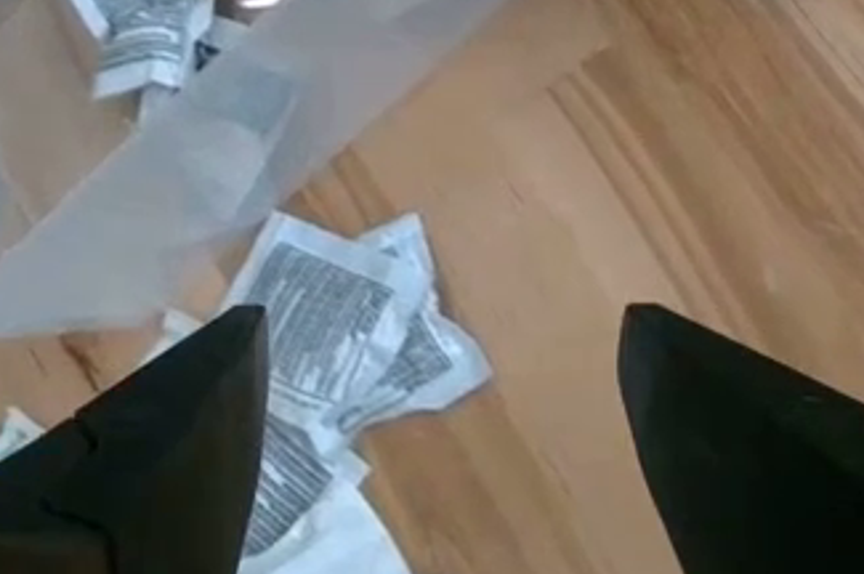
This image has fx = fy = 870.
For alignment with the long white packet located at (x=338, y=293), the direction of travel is left.
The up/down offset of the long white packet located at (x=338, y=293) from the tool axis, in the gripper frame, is 5.0 centimetres down.
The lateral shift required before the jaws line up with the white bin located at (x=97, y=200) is 6.8 centimetres left.
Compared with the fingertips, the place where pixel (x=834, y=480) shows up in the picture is lower.
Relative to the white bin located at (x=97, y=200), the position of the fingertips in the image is lower.
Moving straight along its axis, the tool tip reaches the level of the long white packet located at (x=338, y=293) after 10.7 centimetres.
